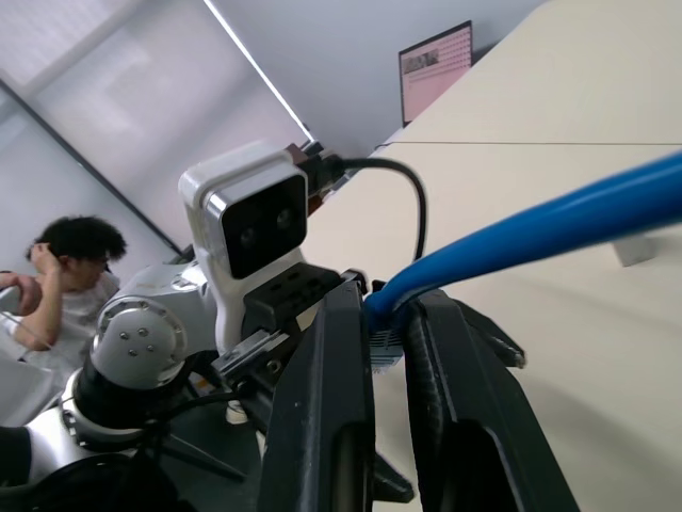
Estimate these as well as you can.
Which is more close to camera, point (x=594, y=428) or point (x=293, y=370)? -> point (x=293, y=370)
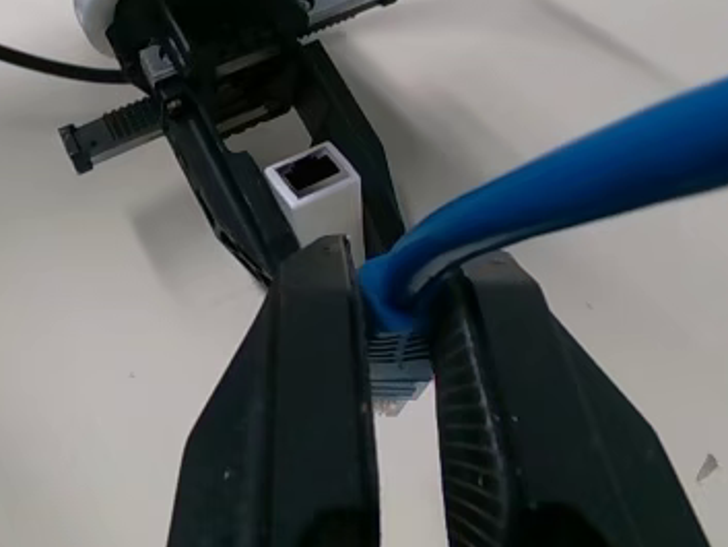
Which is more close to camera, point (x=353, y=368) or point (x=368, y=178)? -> point (x=353, y=368)
